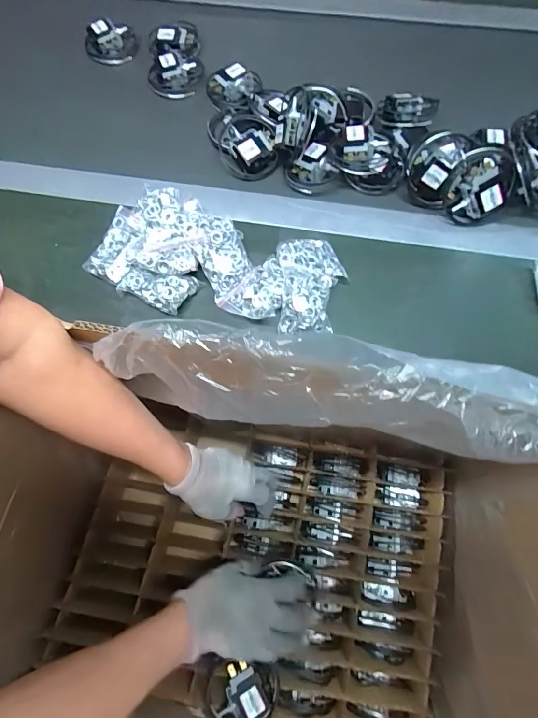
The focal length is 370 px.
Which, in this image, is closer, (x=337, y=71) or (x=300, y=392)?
(x=300, y=392)

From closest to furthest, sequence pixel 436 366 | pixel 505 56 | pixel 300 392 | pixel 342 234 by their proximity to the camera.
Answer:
pixel 436 366 → pixel 300 392 → pixel 342 234 → pixel 505 56

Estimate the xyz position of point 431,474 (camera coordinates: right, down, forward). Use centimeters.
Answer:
(22.9, 16.3, 51.8)

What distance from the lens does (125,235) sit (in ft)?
1.484

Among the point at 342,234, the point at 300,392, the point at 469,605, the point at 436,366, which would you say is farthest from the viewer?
the point at 342,234

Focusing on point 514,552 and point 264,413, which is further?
point 514,552

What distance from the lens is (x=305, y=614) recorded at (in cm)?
40.3

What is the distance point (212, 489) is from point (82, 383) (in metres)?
0.184

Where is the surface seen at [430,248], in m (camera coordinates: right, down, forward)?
(0.201, -0.138, 0.459)

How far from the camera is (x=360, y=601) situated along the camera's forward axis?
0.477m

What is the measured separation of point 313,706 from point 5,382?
49.7 centimetres

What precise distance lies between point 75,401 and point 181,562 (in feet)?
1.215

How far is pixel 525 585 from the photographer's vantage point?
30.9cm

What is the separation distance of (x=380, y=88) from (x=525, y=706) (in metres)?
0.980

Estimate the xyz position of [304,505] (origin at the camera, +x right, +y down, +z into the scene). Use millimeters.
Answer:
(51, 210, 525)

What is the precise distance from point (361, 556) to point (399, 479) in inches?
4.72

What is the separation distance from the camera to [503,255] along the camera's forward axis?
0.453 m

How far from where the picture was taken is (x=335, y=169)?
0.491m

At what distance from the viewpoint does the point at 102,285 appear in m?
0.443

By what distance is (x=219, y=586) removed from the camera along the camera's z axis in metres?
0.383

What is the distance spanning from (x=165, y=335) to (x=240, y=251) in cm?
21.7

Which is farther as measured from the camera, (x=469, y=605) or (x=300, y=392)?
(x=469, y=605)

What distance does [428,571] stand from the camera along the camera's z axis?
0.475 metres
